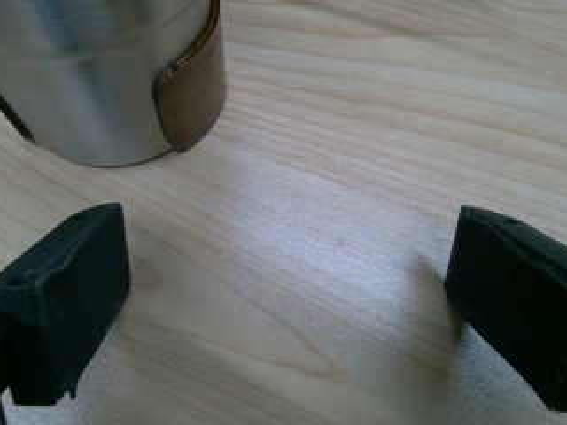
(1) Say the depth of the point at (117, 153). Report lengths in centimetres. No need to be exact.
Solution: 11 centimetres
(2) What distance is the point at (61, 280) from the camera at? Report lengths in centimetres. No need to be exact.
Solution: 6 centimetres
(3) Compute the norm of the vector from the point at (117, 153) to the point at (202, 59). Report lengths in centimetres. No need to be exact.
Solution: 4 centimetres
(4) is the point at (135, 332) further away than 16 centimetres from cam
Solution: nope
